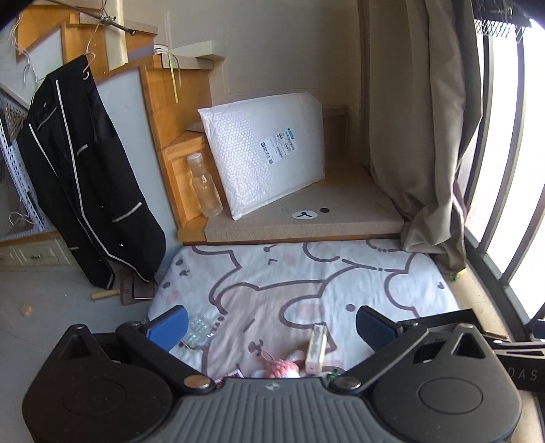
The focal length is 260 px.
> Along the camera axes (x right, y down, z forward), how far is the white bubble mailer from the camera in each direction? Give signed values in centimeters.
[-1.6, -27.9, 62.3]
> Estimate where the plastic bottle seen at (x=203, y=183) is relative to the camera in 3D, returning x, y, z in centimeters with axes x right, y down, z forward.
[-17.9, -17.2, 63.5]
